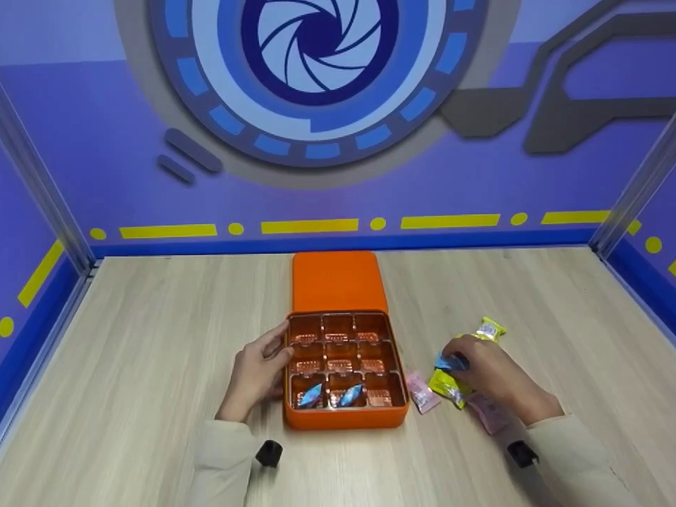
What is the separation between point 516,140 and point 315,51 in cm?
42.2

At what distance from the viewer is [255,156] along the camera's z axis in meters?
0.711

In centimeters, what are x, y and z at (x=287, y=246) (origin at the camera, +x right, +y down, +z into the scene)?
(-11.9, -1.7, 86.3)

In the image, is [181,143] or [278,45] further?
[181,143]

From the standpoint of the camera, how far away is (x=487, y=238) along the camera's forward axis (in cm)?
91.4

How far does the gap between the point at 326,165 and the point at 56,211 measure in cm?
56.8

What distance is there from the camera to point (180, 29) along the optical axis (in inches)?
21.33

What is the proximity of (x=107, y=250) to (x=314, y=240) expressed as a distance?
1.607 ft

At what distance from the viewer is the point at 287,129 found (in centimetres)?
68.1

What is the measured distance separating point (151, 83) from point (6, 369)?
564 millimetres

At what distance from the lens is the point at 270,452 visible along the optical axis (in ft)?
1.642

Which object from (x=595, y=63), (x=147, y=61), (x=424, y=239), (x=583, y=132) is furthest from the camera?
(x=424, y=239)

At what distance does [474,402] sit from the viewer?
0.617 meters

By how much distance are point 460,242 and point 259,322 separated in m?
0.501

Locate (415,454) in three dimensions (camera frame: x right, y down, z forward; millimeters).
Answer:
(109, 292, 565)

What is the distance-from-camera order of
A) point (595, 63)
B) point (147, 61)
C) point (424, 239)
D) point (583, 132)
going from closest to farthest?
1. point (147, 61)
2. point (595, 63)
3. point (583, 132)
4. point (424, 239)

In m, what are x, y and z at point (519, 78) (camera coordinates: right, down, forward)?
(0.304, -0.299, 0.675)

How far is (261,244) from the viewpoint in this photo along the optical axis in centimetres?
84.9

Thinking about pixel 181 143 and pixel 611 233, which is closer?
pixel 181 143

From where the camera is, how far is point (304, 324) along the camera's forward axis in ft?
2.288

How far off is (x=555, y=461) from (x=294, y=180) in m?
0.596

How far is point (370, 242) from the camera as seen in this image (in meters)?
0.879

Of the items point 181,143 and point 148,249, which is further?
point 148,249
